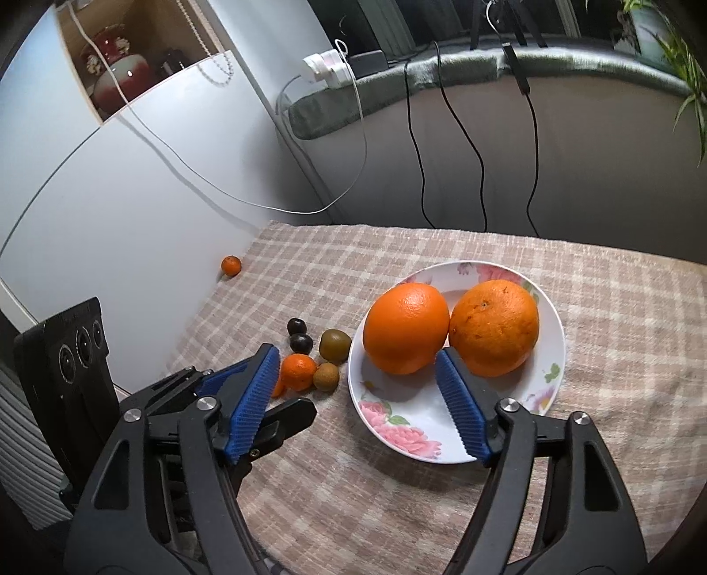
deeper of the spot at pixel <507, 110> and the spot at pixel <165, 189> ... The spot at pixel <165, 189>.
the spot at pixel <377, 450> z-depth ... 191 mm.
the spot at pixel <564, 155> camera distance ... 261 mm.
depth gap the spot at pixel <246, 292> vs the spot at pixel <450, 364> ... 327 mm.
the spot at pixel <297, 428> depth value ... 124 mm.
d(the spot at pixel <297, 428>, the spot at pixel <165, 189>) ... 456 mm.
